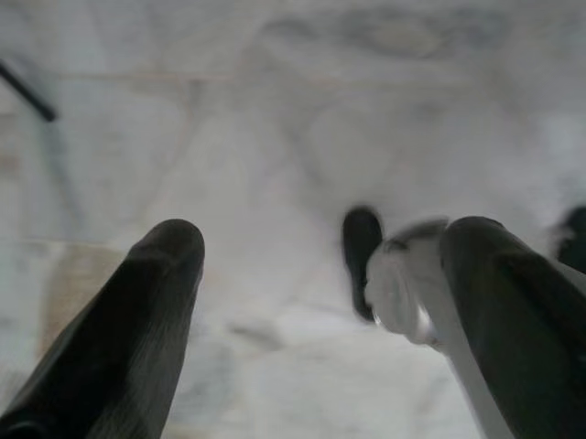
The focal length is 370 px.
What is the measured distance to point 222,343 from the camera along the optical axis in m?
0.66

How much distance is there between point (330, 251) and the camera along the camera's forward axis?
619mm

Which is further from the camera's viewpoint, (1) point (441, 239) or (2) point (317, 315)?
(2) point (317, 315)

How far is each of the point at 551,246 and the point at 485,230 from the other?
23.91 inches

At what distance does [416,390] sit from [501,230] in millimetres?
637

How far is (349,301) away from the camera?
24.66 inches

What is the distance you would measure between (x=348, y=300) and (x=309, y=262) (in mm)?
91

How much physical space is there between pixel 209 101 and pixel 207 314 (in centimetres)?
36.3

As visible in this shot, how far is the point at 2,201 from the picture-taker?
0.73 m

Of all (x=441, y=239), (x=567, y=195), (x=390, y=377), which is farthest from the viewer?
(x=390, y=377)

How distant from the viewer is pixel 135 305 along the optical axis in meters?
0.06

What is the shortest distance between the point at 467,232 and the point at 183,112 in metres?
0.61

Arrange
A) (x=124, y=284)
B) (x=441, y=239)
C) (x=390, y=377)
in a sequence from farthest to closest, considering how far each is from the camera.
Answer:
(x=390, y=377)
(x=441, y=239)
(x=124, y=284)

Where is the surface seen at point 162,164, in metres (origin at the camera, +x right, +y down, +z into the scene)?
(-0.234, -0.095, 0.646)

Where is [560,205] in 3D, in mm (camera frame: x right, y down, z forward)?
(407, -21, 574)

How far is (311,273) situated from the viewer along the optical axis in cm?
62.6

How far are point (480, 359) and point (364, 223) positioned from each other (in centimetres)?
51.6

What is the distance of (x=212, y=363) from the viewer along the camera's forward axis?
0.67 metres

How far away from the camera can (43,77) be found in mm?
759

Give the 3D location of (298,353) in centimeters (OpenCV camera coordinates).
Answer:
(0.1, 23.5, 64.7)

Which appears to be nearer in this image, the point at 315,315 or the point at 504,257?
the point at 504,257

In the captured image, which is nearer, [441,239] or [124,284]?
[124,284]

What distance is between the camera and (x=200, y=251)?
0.10 m
